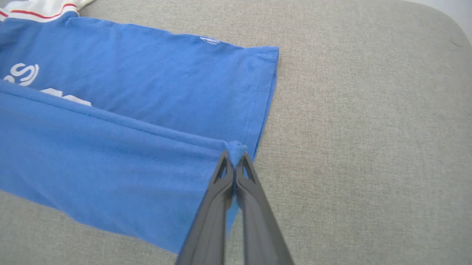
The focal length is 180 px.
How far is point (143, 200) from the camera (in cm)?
15.9
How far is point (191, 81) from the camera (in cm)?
21.1
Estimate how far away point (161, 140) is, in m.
0.16
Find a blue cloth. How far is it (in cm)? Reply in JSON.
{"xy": [112, 160], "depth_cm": 16.5}
